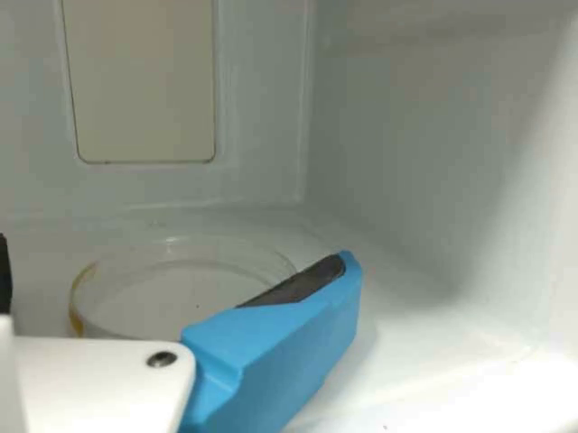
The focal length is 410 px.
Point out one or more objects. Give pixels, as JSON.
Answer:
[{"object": "clear petri dish", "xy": [180, 265]}]

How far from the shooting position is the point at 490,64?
17.0cm
